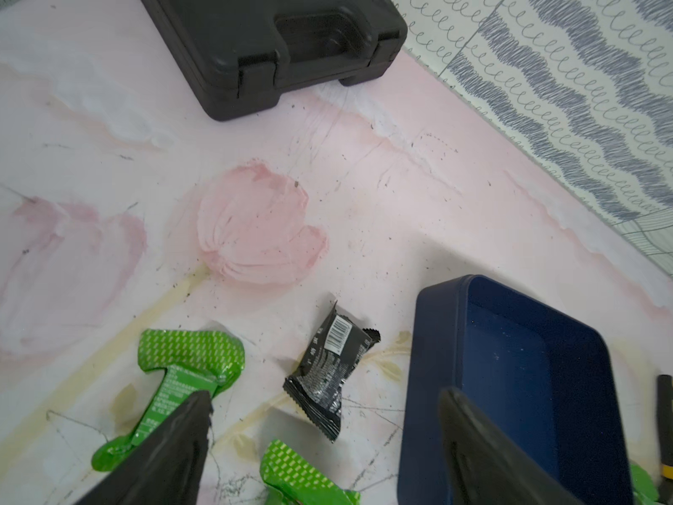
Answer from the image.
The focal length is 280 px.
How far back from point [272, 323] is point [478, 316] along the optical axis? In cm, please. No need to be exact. 9 centimeters
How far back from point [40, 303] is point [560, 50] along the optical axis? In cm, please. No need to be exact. 20 centimeters
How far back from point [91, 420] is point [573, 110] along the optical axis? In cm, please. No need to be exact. 25 centimeters
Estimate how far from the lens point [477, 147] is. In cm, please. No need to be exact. 41 centimeters
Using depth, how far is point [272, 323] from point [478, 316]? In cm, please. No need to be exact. 22 centimeters
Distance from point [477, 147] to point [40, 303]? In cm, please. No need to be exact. 48 centimeters
